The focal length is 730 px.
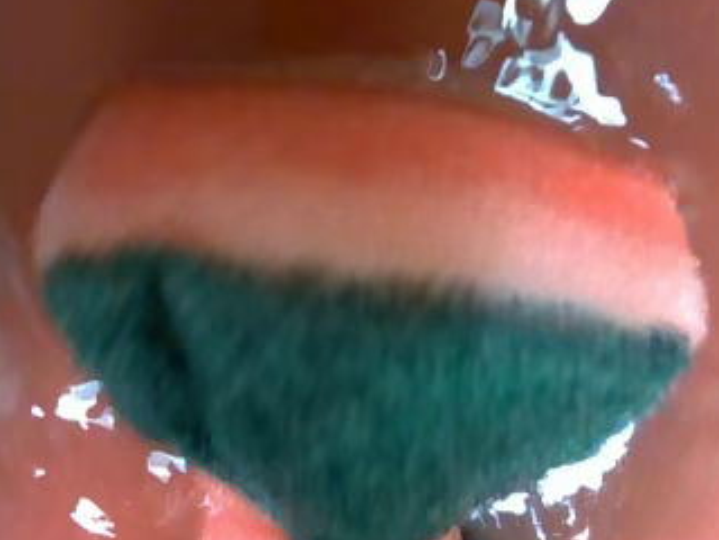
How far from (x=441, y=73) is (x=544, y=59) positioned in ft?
0.033

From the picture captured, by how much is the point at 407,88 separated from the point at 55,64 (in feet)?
0.114

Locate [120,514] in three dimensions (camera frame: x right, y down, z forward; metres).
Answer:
(-0.033, 0.033, 0.097)

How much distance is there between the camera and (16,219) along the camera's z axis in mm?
79

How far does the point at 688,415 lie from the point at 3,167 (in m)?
0.085

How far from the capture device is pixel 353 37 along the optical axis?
0.072 meters

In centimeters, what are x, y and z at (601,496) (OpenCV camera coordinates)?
(3.2, 3.0, 9.5)

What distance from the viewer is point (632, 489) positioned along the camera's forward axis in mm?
95

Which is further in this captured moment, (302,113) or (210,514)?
(210,514)

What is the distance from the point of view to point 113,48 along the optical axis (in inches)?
2.85

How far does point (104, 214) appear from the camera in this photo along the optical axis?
7.4 cm

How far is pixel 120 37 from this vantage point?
0.072 metres

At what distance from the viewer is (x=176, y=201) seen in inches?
2.83

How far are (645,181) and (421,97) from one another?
0.084 feet

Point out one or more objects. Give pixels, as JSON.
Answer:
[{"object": "sponge", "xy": [376, 345]}]

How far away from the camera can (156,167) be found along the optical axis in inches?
2.86

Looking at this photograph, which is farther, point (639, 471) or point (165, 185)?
point (639, 471)

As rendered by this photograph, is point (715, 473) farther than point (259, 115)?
Yes
